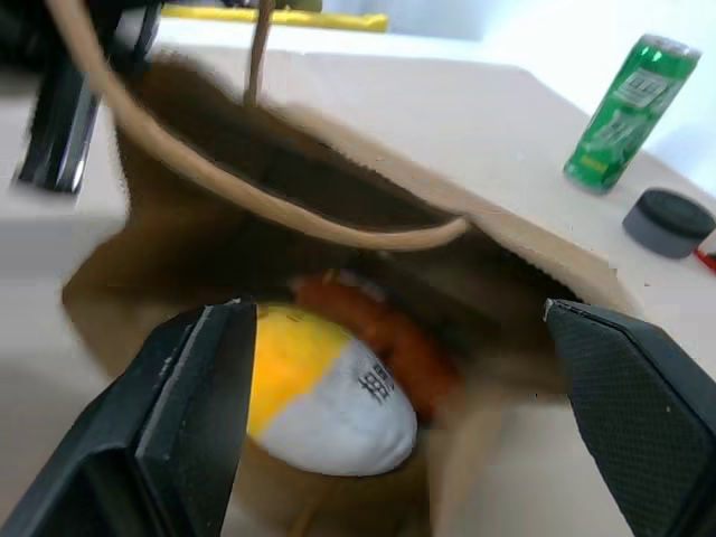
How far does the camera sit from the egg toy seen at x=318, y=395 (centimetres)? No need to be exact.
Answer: 17
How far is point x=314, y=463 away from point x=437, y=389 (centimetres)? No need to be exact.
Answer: 7
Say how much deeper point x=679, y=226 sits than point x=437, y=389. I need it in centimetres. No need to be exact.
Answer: 16
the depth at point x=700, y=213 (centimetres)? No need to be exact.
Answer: 39
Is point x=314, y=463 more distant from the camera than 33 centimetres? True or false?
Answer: false
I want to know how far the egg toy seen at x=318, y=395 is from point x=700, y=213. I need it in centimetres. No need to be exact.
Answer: 40
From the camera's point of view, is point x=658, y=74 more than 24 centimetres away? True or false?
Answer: true
